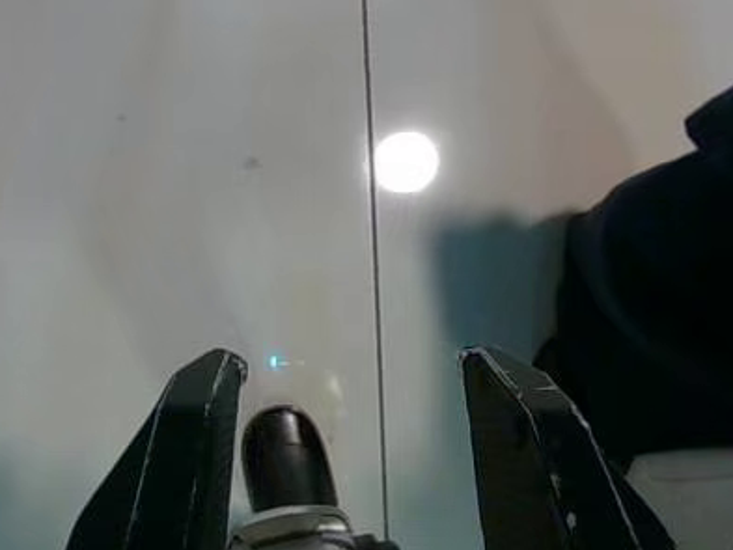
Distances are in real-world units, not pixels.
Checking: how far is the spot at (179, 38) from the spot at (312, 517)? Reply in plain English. Best guess: 44.7cm.
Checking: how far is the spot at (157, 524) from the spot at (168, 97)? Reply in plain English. Best guess: 58.0cm.
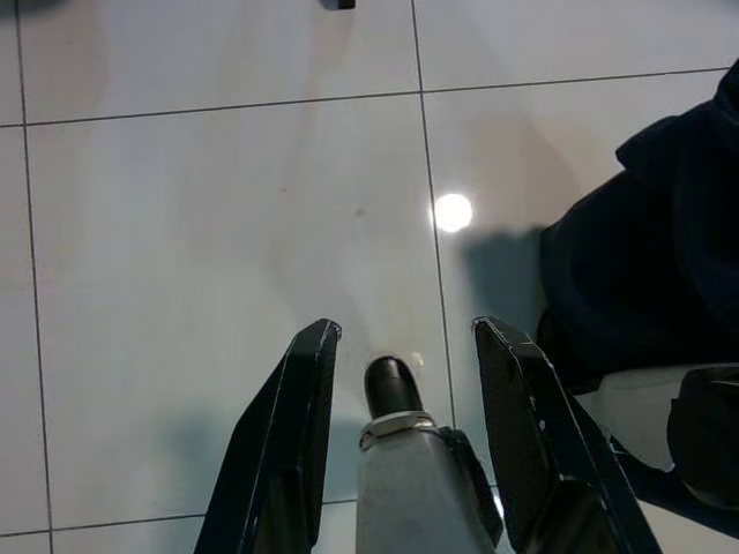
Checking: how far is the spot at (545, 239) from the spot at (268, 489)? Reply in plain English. Best guess: 63.8cm.
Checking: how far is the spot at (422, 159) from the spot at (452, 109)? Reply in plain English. Best guess: 8.7cm.
